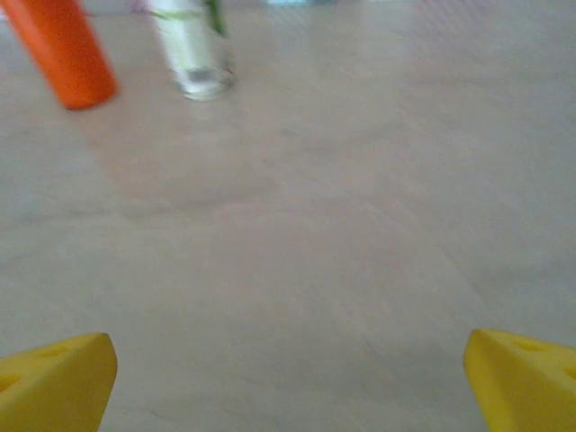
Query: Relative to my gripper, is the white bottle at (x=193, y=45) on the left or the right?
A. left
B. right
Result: A
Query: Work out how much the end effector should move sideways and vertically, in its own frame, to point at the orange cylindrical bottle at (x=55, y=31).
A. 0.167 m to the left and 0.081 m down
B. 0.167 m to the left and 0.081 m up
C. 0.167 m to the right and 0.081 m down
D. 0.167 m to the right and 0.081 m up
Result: B
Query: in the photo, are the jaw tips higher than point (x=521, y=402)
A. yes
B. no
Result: A
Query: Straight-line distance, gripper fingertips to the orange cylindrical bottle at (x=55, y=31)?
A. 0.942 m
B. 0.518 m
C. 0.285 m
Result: C
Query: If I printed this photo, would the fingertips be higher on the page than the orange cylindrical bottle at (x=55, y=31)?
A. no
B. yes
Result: A
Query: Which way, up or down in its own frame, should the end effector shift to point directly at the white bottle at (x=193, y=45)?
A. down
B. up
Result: B
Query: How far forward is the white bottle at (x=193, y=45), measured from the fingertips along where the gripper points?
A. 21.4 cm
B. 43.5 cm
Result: A
